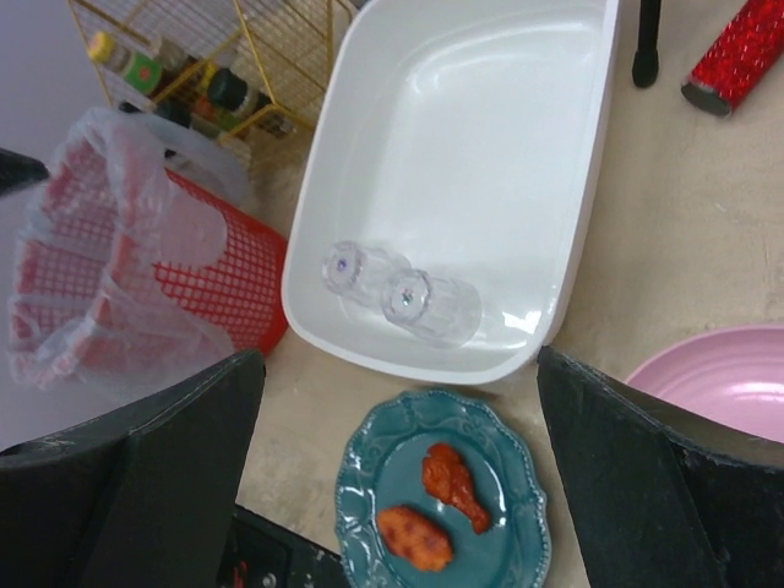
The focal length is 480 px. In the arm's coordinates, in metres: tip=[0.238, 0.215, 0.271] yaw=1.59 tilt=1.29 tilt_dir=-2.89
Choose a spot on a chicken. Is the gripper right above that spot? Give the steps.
Chicken: at (447, 480)
Going straight down, the gripper lands at: (623, 418)
Error right in the picture ≈ -0.126 m
Error up in the picture ≈ -0.043 m
Picture right, in the arm's axes = (cos(yaw), sin(yaw)) = (cos(1.59), sin(1.59)) = (-0.019, 1.000)
Picture up, in the arm's axes = (-sin(yaw), cos(yaw)) = (-1.000, -0.019)
Move = error right * picture right + error up * picture up = -0.126 * (-0.019, 1.000) + (-0.043) * (-1.000, -0.019) = (0.045, -0.125) m
Target = tip + move = (0.238, 0.215) + (0.045, -0.125) = (0.283, 0.090) m
Distance to move = sqrt(0.045^2 + (-0.125)^2) = 0.133 m
Lined up (within 0.02 m)? 0.133 >= 0.02, so no
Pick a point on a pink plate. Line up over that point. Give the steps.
Pink plate: at (723, 374)
Going straight down, the gripper lands at: (623, 418)
Error right in the picture ≈ 0.065 m
Error up in the picture ≈ 0.023 m
Picture right, in the arm's axes = (cos(yaw), sin(yaw)) = (cos(1.59), sin(1.59)) = (-0.019, 1.000)
Picture up, in the arm's axes = (-sin(yaw), cos(yaw)) = (-1.000, -0.019)
Move = error right * picture right + error up * picture up = 0.065 * (-0.019, 1.000) + 0.023 * (-1.000, -0.019) = (-0.024, 0.065) m
Target = tip + move = (0.238, 0.215) + (-0.024, 0.065) = (0.214, 0.280) m
Distance to move = sqrt((-0.024)^2 + 0.065^2) = 0.069 m
Lined up already (within 0.02 m)? 0.069 >= 0.02, so no
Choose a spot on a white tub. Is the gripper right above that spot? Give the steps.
White tub: at (456, 156)
Going straight down, the gripper lands at: (623, 418)
Error right in the picture ≈ -0.112 m
Error up in the picture ≈ 0.254 m
Picture right, in the arm's axes = (cos(yaw), sin(yaw)) = (cos(1.59), sin(1.59)) = (-0.019, 1.000)
Picture up, in the arm's axes = (-sin(yaw), cos(yaw)) = (-1.000, -0.019)
Move = error right * picture right + error up * picture up = -0.112 * (-0.019, 1.000) + 0.254 * (-1.000, -0.019) = (-0.252, -0.117) m
Target = tip + move = (0.238, 0.215) + (-0.252, -0.117) = (-0.014, 0.098) m
Distance to move = sqrt((-0.252)^2 + (-0.117)^2) = 0.278 m
Lined up (within 0.02 m)? 0.278 >= 0.02, so no
